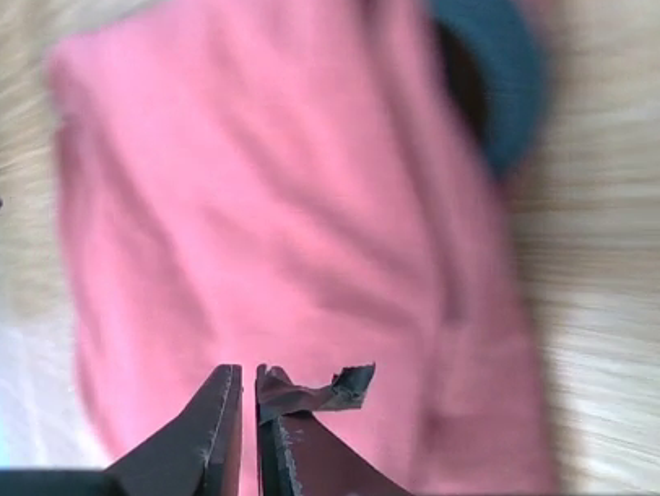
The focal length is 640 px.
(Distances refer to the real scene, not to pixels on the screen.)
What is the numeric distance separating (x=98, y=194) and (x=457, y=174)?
18.6 centimetres

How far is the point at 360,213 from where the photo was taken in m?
0.178

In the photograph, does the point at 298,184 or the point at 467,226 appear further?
the point at 298,184

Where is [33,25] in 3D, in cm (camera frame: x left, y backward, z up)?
(19.1, -40.1, 14.3)

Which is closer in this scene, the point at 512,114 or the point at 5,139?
the point at 512,114

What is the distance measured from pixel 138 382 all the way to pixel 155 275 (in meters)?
0.048

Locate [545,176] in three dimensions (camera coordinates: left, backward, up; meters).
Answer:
(-0.052, -0.163, 0.017)

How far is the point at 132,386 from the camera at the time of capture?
0.270 m

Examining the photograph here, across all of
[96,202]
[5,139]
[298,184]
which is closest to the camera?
[298,184]

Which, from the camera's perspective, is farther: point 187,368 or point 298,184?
point 187,368

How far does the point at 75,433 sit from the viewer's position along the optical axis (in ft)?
1.645

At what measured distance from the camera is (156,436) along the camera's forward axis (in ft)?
0.302

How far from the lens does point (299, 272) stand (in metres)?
0.198

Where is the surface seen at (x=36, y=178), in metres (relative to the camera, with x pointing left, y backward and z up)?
(0.216, -0.453, 0.052)

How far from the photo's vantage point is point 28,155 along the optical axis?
0.455 metres

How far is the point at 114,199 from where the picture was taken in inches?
10.90

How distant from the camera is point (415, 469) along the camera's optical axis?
0.567ft

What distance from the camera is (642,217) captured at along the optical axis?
148mm

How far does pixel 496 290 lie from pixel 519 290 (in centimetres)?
1.5

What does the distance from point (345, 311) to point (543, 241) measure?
0.056m

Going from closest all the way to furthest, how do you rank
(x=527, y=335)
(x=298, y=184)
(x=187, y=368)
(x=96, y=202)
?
(x=527, y=335) → (x=298, y=184) → (x=187, y=368) → (x=96, y=202)

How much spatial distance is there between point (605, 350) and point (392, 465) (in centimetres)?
6.3
